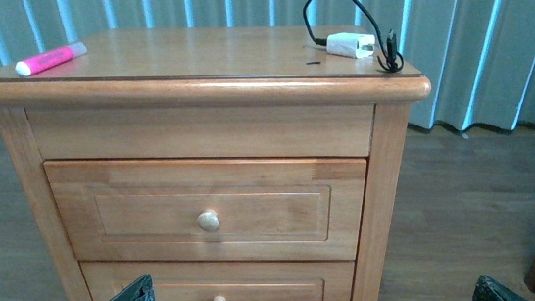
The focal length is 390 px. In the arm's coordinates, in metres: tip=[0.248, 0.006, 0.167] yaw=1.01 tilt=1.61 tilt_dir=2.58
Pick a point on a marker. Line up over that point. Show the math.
Marker: pixel (36, 64)
Going straight down, the gripper lands: below the image
Offset right in the image ≈ -0.267 m
Offset up in the image ≈ 0.361 m
Image right, in the arm's axes = (cos(yaw), sin(yaw)) = (cos(1.01), sin(1.01)) = (0.532, 0.847)
Image up, in the arm's axes = (-sin(yaw), cos(yaw)) = (-0.847, 0.532)
Move = offset right × image right + offset up × image up = -0.267 × (0.532, 0.847) + 0.361 × (-0.847, 0.532) = (-0.448, -0.034) m
Target = tip + move = (0.248, 0.006) + (-0.448, -0.034) = (-0.200, -0.028) m
Distance to move = √((-0.448)² + (-0.034)²) = 0.449 m
Already lined up (within 0.02 m)? 0.449 ≥ 0.02, so no
